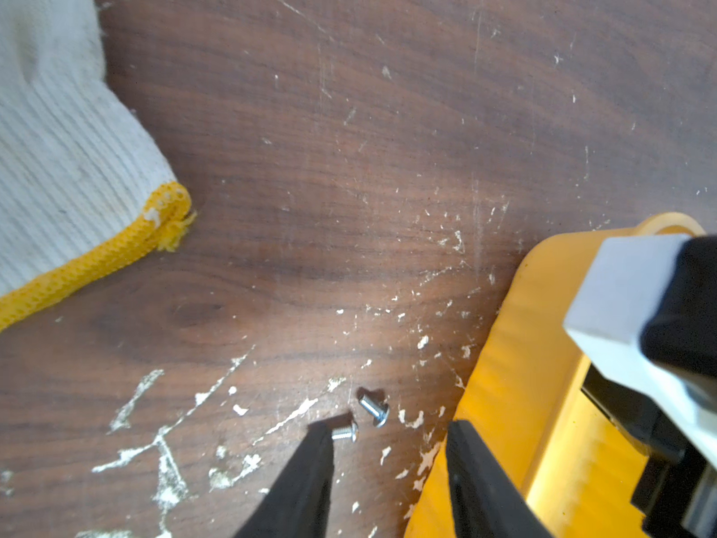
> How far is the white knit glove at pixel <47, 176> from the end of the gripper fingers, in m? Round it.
0.13
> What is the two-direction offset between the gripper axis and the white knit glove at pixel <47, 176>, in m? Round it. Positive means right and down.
(-0.11, -0.07)
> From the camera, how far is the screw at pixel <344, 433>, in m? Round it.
0.15
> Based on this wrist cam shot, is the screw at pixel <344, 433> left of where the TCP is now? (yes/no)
Yes
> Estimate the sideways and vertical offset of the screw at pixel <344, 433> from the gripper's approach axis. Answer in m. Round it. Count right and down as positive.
(-0.02, 0.05)
